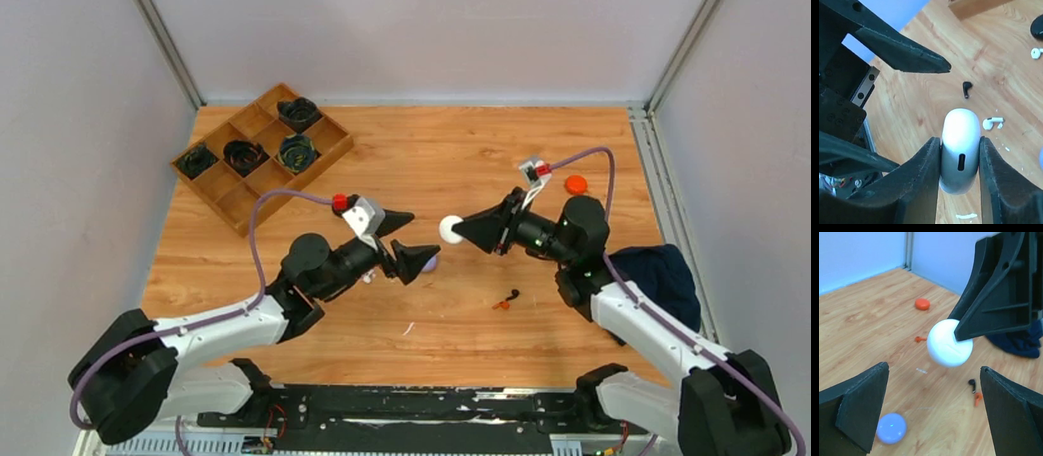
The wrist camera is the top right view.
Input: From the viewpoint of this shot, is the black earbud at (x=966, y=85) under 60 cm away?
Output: yep
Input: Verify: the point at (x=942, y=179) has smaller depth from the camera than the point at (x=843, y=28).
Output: yep
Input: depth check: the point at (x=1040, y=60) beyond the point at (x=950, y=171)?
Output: yep
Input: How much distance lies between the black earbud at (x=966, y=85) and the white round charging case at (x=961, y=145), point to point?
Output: 34.7 cm
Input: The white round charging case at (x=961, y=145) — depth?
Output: 13.3 cm
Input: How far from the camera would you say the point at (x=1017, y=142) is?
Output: 36.1 cm
